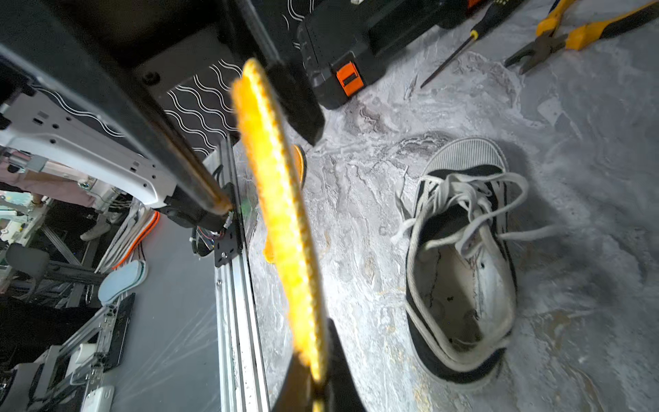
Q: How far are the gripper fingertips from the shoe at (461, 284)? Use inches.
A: 7.9 in
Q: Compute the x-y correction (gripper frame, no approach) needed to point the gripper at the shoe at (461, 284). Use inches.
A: right by 5.6 in, down by 3.4 in
